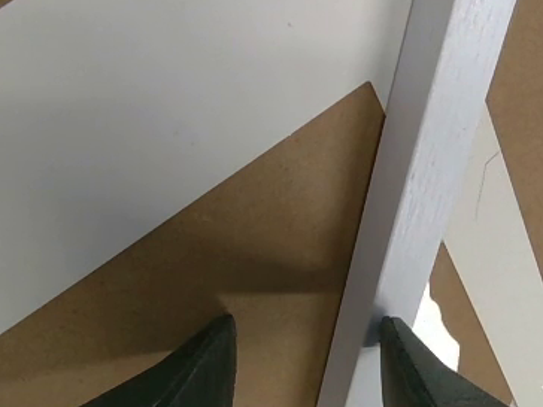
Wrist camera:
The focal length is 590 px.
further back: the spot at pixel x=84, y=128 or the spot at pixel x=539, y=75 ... the spot at pixel x=539, y=75
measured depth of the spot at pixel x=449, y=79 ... 0.13 meters
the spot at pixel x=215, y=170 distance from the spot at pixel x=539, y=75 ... 0.09 meters
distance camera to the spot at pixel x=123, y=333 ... 0.14 meters
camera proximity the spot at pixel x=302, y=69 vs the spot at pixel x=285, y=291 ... the spot at pixel x=302, y=69
